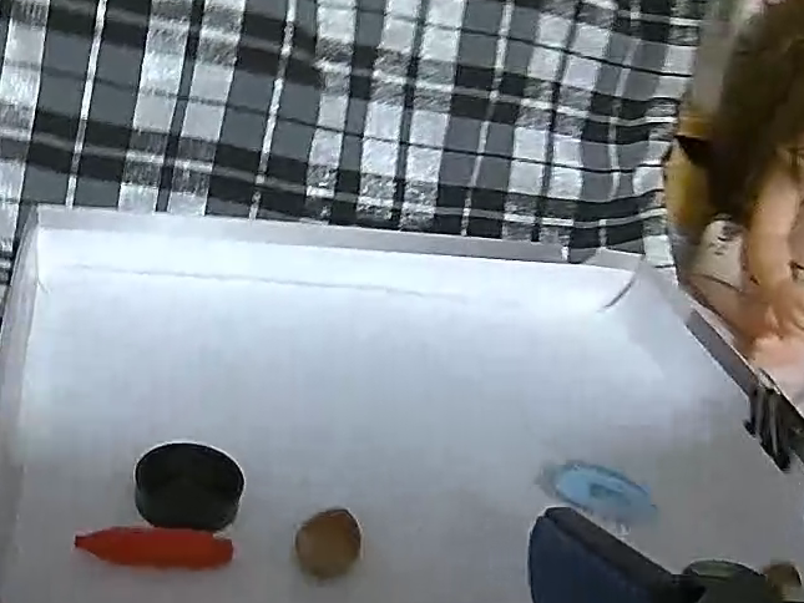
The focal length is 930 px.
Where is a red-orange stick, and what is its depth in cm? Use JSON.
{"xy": [130, 545], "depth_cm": 26.5}
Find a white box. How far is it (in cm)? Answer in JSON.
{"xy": [406, 381], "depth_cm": 37.6}
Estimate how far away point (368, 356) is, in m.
0.39
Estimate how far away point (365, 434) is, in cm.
34.2
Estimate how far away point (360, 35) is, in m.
0.44
